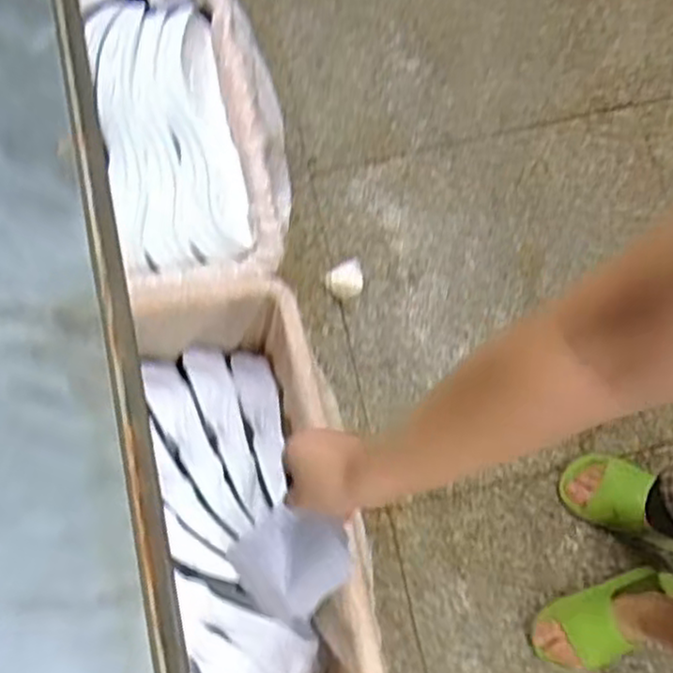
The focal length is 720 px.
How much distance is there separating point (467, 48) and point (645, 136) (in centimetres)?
36.7

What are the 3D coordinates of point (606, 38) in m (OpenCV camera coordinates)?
(0.513, -0.564, 1.371)

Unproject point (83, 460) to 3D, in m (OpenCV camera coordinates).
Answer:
(-0.096, 0.047, 0.277)

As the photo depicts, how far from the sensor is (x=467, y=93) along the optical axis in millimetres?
1355

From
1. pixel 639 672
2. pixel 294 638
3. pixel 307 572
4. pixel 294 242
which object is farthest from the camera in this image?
pixel 294 242

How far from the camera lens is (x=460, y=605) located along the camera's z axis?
1116mm

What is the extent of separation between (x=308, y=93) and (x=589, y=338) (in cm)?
112.4

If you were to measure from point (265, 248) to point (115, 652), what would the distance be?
0.54 m

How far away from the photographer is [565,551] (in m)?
1.13

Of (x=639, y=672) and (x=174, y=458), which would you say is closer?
(x=174, y=458)

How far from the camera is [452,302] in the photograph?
1253 mm

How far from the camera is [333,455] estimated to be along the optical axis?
0.54m

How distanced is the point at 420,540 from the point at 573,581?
0.811 ft

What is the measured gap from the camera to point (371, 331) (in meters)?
1.24

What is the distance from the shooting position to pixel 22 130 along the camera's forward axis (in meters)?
0.31

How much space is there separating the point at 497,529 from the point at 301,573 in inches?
23.64

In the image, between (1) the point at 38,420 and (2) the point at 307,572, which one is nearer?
(1) the point at 38,420

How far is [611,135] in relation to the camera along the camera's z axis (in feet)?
4.34

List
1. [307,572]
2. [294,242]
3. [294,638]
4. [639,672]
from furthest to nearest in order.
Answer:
[294,242]
[639,672]
[294,638]
[307,572]

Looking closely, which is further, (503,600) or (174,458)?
(503,600)

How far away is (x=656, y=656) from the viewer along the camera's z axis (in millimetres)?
1073

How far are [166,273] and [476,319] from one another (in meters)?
0.65

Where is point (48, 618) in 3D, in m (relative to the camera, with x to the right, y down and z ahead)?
(-0.102, 0.100, 0.258)
